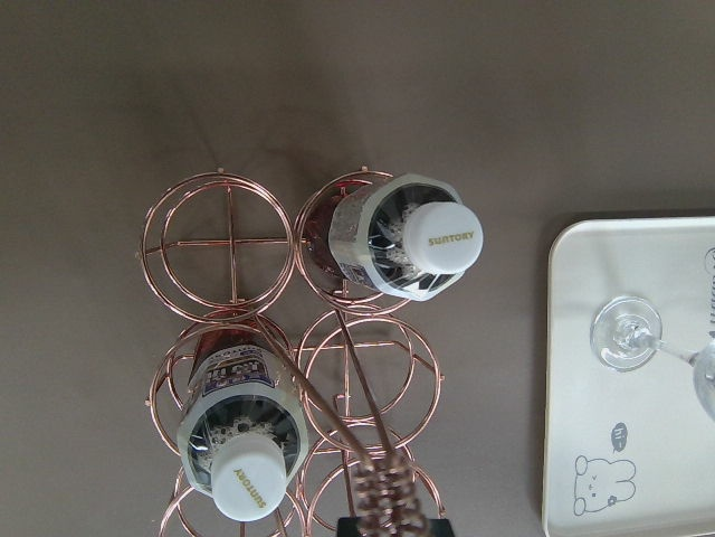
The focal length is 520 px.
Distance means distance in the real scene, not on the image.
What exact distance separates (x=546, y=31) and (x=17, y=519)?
1.902 feet

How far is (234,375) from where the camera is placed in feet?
0.89

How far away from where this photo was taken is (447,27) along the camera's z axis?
1.360 feet

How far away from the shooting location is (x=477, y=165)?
43.2 cm

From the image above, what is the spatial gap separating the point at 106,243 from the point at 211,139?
0.11 m

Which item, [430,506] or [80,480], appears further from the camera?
[430,506]

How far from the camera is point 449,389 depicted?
453 millimetres

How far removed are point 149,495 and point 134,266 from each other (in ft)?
0.61

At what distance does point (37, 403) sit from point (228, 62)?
300 mm

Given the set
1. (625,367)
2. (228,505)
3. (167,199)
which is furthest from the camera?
(625,367)

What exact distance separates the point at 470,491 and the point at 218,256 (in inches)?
11.95

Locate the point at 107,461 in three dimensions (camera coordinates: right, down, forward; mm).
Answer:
(-200, 152, 414)

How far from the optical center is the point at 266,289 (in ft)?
1.37

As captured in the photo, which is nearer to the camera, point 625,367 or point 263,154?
point 263,154

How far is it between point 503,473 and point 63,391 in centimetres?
37.8

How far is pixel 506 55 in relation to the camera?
425 millimetres

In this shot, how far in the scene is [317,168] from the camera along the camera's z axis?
41.2 cm

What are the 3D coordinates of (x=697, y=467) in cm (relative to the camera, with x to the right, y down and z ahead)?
(33.0, 19.0, 50.1)

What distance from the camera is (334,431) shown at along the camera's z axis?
0.44 m

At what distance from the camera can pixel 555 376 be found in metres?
0.47

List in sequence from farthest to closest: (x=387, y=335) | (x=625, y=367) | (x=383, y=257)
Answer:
(x=625, y=367), (x=387, y=335), (x=383, y=257)

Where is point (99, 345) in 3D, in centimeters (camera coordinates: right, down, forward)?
(-20.0, 5.7, 40.3)
